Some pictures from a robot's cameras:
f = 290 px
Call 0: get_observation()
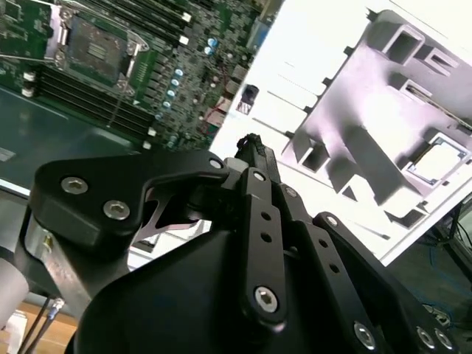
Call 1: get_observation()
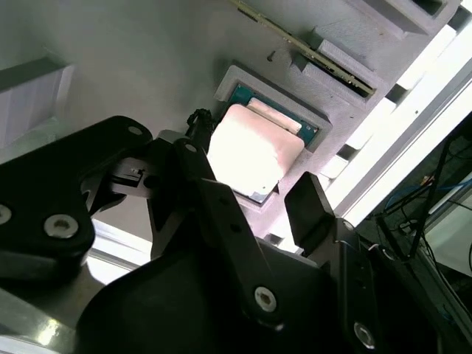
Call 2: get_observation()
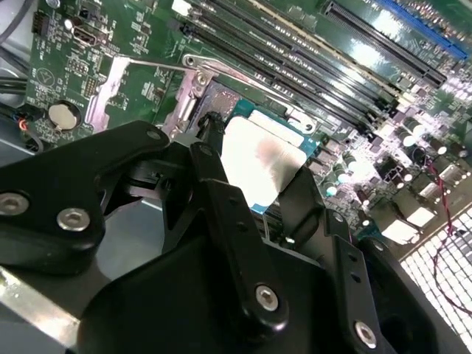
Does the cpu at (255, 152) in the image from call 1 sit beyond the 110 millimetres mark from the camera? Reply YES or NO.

YES.

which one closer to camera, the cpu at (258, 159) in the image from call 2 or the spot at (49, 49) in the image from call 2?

The cpu at (258, 159) in the image from call 2.

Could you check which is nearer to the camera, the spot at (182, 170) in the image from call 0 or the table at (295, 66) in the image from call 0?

The spot at (182, 170) in the image from call 0.

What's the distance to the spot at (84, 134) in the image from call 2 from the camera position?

225 millimetres.

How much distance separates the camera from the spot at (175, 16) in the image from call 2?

178 millimetres.

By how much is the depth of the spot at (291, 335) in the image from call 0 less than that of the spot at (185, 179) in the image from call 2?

40 millimetres.

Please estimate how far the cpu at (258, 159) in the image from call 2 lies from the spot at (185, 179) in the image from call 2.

50 millimetres.

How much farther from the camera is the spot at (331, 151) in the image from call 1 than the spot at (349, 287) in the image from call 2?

86 millimetres.

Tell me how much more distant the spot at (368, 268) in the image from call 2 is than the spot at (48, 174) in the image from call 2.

38 millimetres.

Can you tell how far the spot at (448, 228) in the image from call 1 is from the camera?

1103 millimetres.

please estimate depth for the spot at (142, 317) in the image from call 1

58 millimetres.

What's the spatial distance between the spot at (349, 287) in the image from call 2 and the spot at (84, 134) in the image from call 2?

217 millimetres.

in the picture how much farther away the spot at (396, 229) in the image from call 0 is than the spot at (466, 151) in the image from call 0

96 millimetres.

